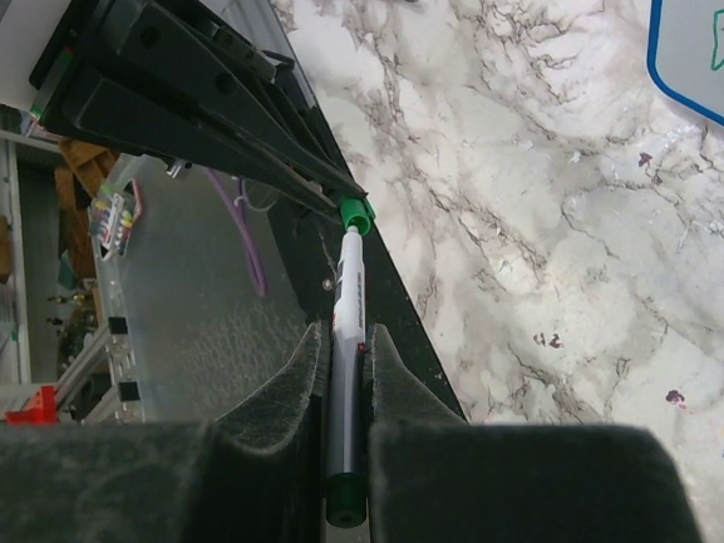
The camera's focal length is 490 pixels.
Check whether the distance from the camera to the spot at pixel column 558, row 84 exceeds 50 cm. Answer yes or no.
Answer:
no
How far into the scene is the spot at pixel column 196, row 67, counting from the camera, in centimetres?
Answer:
approx. 18.7 cm
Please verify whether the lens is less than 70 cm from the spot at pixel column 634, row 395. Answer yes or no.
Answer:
yes
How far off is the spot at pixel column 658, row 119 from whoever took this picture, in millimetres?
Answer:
approx. 312 mm
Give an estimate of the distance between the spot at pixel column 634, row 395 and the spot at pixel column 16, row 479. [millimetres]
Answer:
approx. 341 mm
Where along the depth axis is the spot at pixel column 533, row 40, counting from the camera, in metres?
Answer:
approx. 0.378 m
